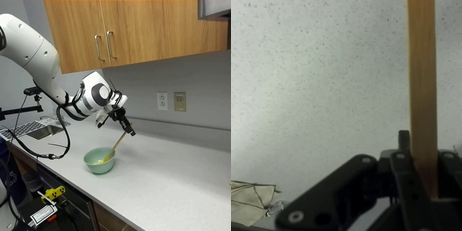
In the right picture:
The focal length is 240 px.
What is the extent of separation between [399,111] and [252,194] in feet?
1.269

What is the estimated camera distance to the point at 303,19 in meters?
0.267

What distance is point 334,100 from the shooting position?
1.183 ft

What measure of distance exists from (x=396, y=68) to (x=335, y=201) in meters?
0.258

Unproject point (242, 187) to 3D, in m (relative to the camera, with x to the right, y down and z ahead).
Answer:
(-0.219, 0.153, 0.520)

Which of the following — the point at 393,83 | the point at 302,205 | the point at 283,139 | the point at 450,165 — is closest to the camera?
the point at 302,205

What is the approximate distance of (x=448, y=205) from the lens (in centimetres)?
9.0

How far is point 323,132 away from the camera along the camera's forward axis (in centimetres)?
41.5

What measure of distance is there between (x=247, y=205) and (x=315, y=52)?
1.463ft

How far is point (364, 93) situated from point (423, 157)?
0.238m

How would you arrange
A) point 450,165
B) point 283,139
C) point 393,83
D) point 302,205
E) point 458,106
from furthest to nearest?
point 283,139 > point 458,106 > point 393,83 > point 450,165 > point 302,205

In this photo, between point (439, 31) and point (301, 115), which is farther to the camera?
point (301, 115)

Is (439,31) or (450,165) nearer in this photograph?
(450,165)

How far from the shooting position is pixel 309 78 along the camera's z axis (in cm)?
32.7

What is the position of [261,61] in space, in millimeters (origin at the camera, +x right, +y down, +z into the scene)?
(-107, -68, 306)

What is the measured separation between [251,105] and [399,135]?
27.2cm

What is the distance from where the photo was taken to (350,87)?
34.3cm

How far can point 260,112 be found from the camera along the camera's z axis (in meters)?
0.371

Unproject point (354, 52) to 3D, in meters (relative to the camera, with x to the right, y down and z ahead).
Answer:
(0.011, -0.080, 0.301)

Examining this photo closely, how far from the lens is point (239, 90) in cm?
33.9

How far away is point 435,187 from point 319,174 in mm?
419

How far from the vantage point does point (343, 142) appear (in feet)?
1.436

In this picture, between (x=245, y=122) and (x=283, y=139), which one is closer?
(x=245, y=122)
